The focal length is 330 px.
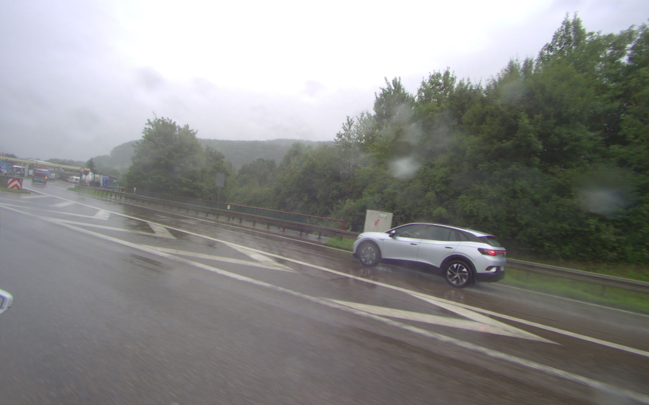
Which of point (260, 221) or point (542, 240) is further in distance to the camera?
point (260, 221)

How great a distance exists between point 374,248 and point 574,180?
33.1 feet

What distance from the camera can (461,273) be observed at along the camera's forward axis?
8884mm

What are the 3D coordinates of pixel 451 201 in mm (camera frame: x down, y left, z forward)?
(-559, -7239, 19299)

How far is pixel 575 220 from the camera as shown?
46.8ft

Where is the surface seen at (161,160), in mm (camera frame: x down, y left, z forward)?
(-5539, 18468, 37400)

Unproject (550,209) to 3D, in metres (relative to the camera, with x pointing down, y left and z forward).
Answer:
(-0.10, -9.55, 14.22)

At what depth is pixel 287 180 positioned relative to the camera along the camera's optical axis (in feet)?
217

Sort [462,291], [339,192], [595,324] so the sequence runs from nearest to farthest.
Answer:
[595,324], [462,291], [339,192]

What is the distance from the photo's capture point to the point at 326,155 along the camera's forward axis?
56.1 metres

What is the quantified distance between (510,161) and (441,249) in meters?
9.99

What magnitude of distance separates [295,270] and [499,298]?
16.8 ft

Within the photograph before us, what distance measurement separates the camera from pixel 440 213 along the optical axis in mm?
19012

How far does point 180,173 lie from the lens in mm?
38116

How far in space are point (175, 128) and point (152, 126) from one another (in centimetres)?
264

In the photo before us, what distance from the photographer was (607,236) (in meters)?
13.3

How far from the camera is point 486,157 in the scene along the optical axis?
55.2 ft

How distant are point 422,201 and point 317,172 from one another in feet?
143

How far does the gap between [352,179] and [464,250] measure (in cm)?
4915

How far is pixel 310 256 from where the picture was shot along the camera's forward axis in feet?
36.4

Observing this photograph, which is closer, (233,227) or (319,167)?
(233,227)

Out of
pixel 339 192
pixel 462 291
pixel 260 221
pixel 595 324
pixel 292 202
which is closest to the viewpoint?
pixel 595 324

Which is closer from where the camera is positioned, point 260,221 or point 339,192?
point 260,221
